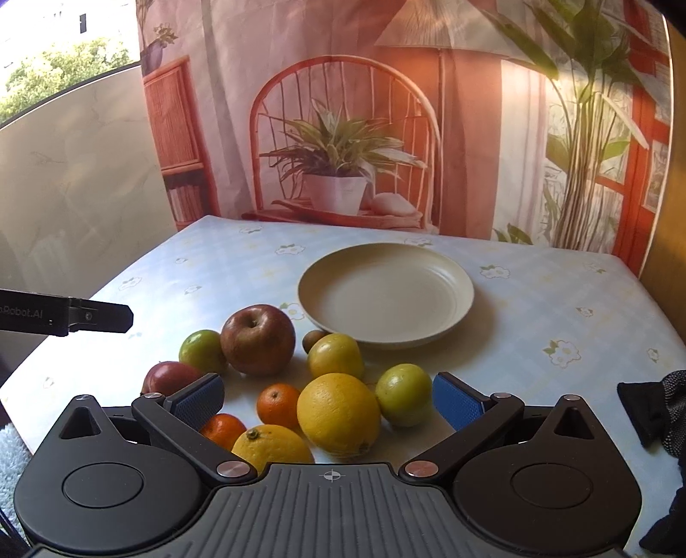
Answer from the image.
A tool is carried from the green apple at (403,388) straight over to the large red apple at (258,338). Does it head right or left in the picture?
Left.
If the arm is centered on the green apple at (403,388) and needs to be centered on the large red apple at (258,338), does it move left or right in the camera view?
Left.
